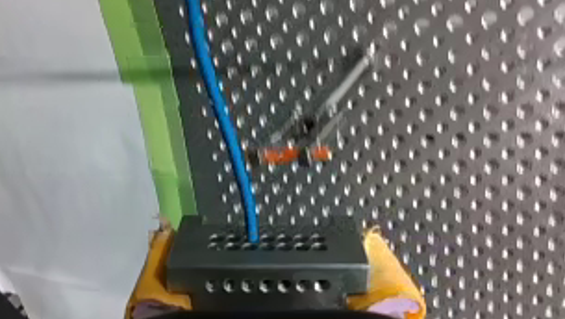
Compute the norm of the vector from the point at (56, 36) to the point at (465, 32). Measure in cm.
Around 32.6 centimetres, point to point.
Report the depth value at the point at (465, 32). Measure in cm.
Around 35.7 centimetres.
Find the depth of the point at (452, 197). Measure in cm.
About 40.6 centimetres from the camera.
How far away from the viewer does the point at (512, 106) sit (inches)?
14.4 inches.
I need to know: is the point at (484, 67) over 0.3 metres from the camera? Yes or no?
Yes.
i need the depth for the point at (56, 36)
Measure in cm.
46.9 centimetres from the camera.
